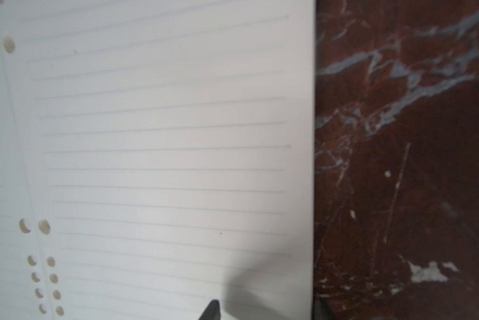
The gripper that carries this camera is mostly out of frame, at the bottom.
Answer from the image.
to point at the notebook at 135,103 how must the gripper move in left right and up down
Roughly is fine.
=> left 6 cm / up 7 cm
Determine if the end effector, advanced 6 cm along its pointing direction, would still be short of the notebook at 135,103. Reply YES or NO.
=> NO
